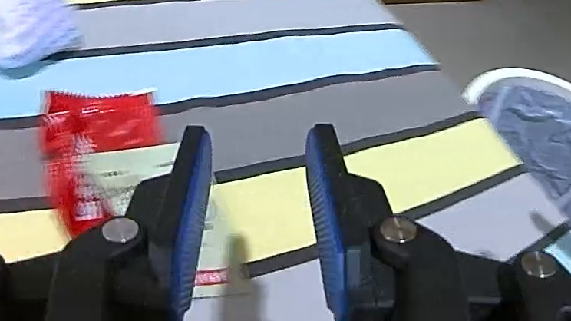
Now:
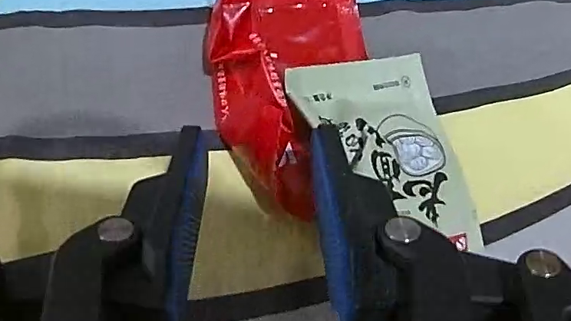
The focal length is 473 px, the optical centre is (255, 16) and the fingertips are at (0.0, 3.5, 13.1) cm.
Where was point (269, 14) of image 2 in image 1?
[84, 117]
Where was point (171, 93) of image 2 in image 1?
[21, 172]
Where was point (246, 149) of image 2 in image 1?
[64, 209]
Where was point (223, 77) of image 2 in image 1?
[51, 162]
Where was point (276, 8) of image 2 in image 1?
[90, 113]
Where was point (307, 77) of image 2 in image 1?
[105, 161]
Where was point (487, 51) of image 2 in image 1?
[278, 131]
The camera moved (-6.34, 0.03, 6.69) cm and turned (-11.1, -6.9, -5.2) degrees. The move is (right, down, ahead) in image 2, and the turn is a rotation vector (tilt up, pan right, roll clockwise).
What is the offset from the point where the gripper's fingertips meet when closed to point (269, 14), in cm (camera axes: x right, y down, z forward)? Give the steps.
Match in image 1: (84, 117)
Lens distortion: too large to triangulate
Depth ~ 16.2 cm
Right of the camera = (x - centre x) * depth / focal length = (269 - 255) * 16.2 / 473 = 0.5 cm
Down from the camera = (y - centre y) * depth / focal length = (14 - 16) * 16.2 / 473 = -0.1 cm
From the fingertips = (right, down, depth) - fingertips = (0.5, -0.1, 16.2) - (0.0, 3.5, 13.1) = (0.5, -3.6, 3.1) cm
Between the fingers? no
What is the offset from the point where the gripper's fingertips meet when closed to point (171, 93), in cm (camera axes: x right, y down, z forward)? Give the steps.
Match in image 1: (21, 172)
Lens distortion: too large to triangulate
Depth ~ 14.8 cm
Right of the camera = (x - centre x) * depth / focal length = (171 - 255) * 14.8 / 473 = -2.6 cm
Down from the camera = (y - centre y) * depth / focal length = (93 - 16) * 14.8 / 473 = 2.4 cm
From the fingertips = (right, down, depth) - fingertips = (-2.6, 2.4, 14.8) - (0.0, 3.5, 13.1) = (-2.6, -1.1, 1.7) cm
Between the fingers? no
